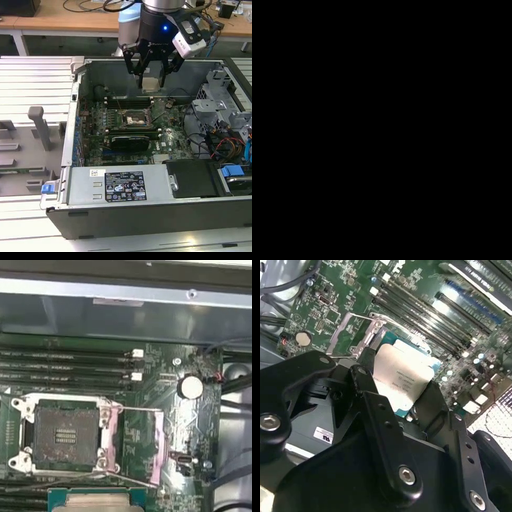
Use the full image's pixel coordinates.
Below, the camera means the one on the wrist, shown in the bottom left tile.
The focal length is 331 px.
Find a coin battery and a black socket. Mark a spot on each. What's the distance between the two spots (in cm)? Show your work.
Coin battery: at (191, 385), depth ≈ 30.5 cm
Black socket: at (67, 435), depth ≈ 30.5 cm
Gap across the image ≈ 12.4 cm
Depth gap = 30.5 - 30.5 = 0.0 cm
Distance = sqrt(gap across the image^2 + depth gap^2) = sqrt(12.4^2 + 0.0^2) = 12.4 cm
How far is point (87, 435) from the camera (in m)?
0.304
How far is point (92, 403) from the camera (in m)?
0.307
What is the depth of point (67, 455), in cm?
30.5
